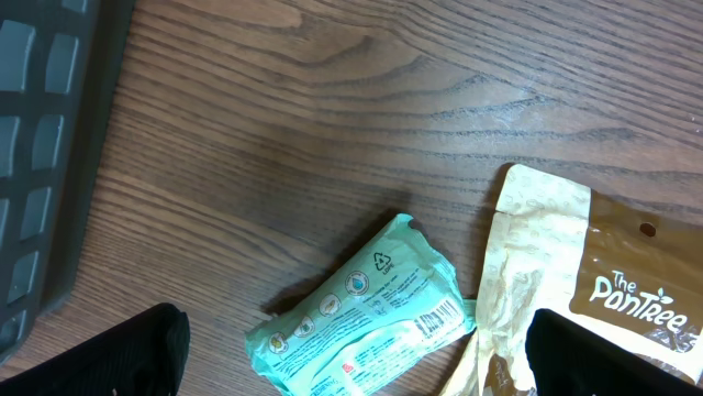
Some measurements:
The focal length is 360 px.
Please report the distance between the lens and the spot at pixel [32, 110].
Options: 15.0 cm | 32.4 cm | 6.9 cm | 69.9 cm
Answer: 15.0 cm
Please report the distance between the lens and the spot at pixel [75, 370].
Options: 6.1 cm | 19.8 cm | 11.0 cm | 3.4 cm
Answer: 6.1 cm
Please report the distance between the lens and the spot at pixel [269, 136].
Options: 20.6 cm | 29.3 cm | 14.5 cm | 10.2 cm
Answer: 20.6 cm
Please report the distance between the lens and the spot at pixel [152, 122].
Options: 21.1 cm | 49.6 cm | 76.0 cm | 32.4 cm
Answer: 21.1 cm
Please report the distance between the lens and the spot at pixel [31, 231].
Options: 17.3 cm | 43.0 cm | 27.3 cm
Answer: 17.3 cm
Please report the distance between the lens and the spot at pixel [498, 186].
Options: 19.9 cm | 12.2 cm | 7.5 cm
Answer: 19.9 cm
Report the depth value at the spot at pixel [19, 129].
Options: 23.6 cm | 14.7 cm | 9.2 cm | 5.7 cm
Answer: 14.7 cm
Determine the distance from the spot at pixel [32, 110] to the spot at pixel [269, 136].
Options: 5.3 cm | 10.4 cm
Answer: 10.4 cm
